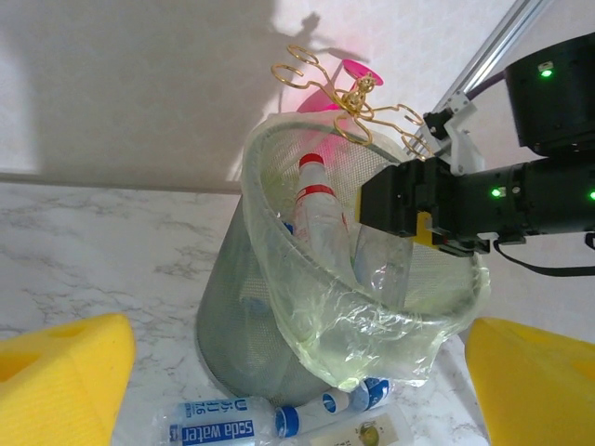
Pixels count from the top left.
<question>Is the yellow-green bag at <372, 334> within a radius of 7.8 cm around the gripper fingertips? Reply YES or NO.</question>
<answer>NO</answer>
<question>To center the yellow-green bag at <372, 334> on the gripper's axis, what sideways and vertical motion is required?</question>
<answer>right 5.2 cm, then down 12.7 cm</answer>
